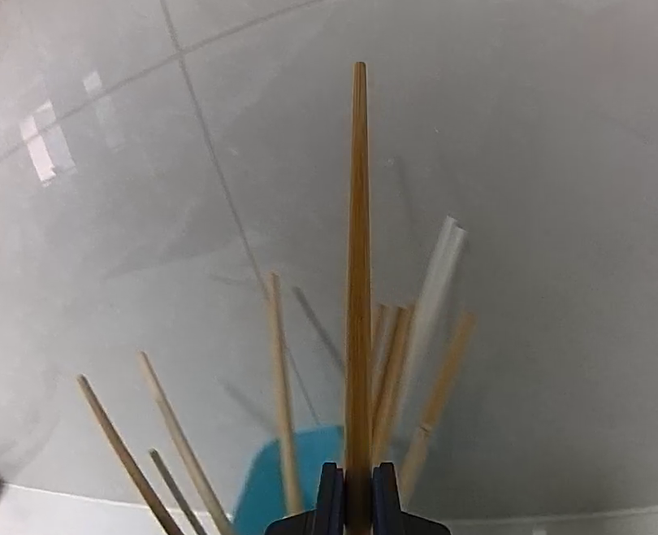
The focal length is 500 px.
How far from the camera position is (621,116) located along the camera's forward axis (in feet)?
0.589

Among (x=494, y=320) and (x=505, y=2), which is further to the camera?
(x=494, y=320)

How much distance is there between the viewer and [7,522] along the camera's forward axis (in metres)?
0.453

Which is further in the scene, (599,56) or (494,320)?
(494,320)

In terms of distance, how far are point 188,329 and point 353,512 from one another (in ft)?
0.693

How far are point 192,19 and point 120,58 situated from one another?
0.047 meters

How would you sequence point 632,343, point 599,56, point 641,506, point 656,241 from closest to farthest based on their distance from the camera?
point 599,56, point 656,241, point 632,343, point 641,506

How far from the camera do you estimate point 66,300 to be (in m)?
0.318

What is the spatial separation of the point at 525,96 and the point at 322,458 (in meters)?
0.209

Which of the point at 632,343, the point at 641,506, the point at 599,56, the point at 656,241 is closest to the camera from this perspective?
the point at 599,56

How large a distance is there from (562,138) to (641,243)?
6.2cm

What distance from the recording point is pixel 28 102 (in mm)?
254

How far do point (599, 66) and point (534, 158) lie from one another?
51mm

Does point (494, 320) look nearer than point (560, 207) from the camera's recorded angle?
No

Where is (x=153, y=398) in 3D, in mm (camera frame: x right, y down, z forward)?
(-129, 91, 340)

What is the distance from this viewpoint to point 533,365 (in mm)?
244

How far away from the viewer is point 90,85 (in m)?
0.240

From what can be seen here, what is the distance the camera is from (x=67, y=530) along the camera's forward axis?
41.9 centimetres

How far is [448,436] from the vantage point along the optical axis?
28.2 centimetres

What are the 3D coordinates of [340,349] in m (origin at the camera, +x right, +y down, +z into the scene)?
(0.006, 0.045, 0.274)

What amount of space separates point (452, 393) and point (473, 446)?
44 millimetres

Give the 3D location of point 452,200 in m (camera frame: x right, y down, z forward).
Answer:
(0.055, -0.031, 0.219)

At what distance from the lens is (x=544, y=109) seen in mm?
190
